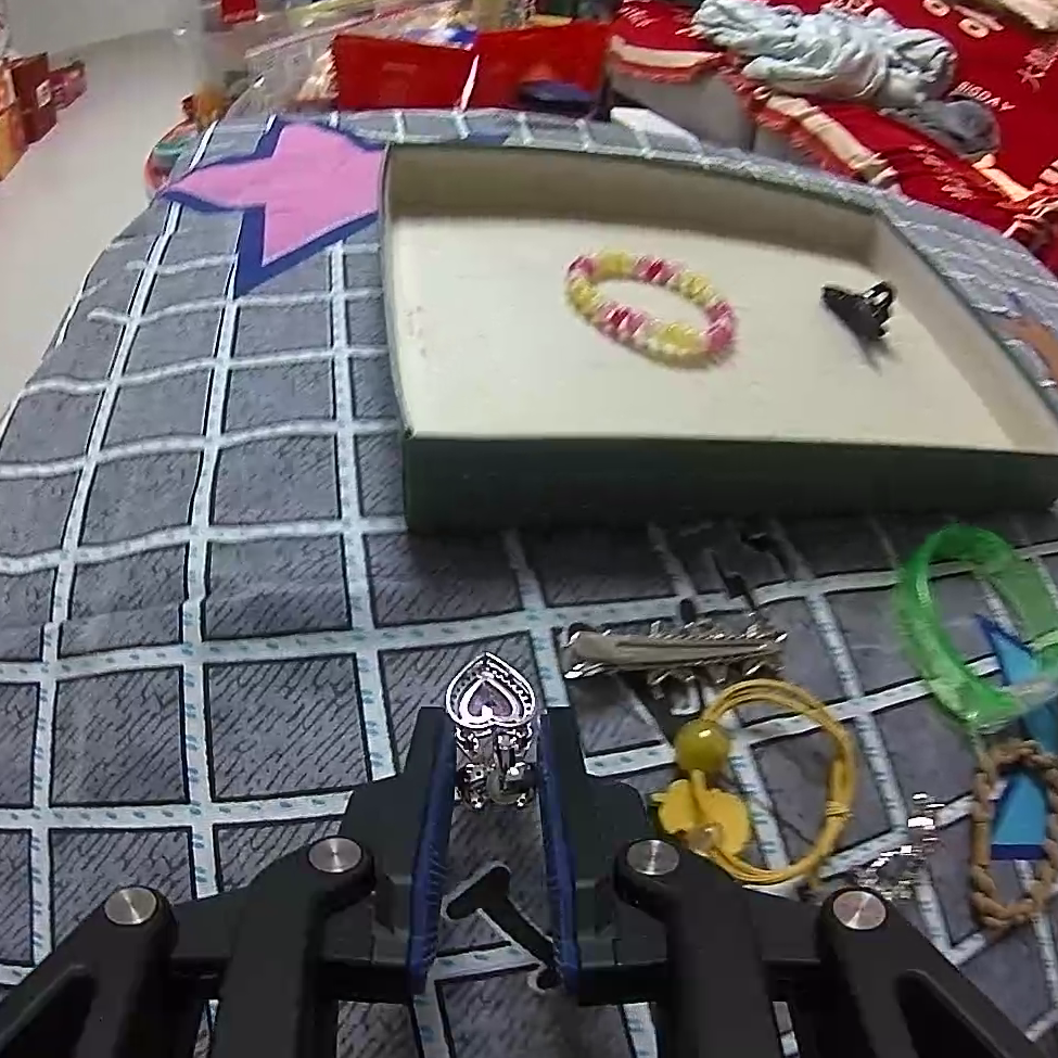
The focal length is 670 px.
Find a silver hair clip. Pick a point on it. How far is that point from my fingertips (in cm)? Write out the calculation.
Where the fingertips would meet: at (497, 731), depth ≈ 13.1 cm
Silver hair clip: at (493, 708), depth ≈ 13.3 cm
Ahead = object depth − fingertip depth = 13.3 − 13.1 = 0.2 cm
Right of the fingertips ≈ -0.1 cm
Down from the fingertips ≈ -0.4 cm
Total distance = √(ahead² + right² + down²) = √(0.2² + (-0.1)² + (-0.4)²) = 0.5 cm
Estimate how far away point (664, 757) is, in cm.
15.4
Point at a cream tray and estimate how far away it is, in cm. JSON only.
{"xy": [735, 444], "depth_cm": 17.1}
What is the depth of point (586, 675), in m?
0.17
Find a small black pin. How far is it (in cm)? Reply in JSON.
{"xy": [867, 311], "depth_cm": 26.6}
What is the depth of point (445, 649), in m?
0.16
